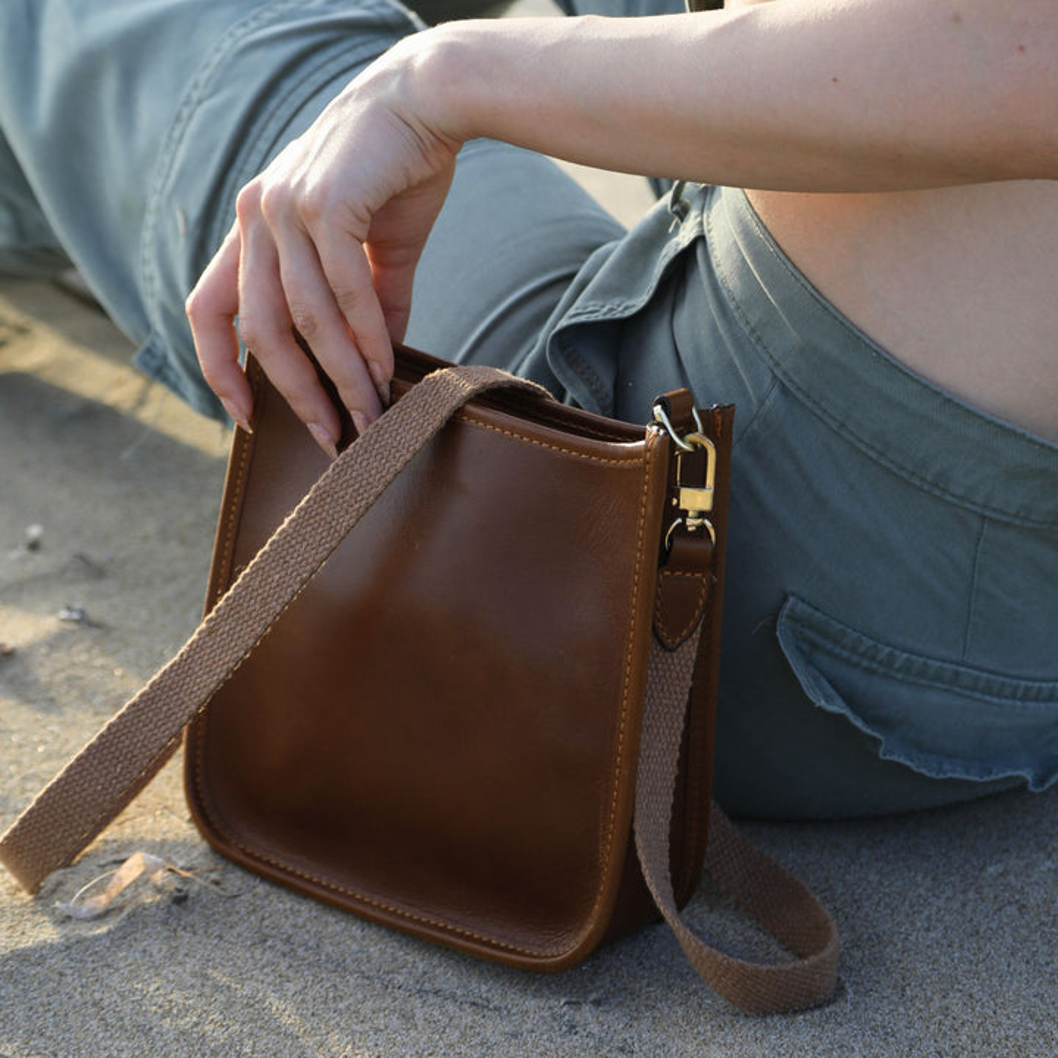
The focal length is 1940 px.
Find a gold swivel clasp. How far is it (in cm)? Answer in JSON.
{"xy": [691, 476], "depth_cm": 66.1}
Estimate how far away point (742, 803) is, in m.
0.783
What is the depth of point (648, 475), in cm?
63.8
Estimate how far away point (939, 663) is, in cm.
71.3
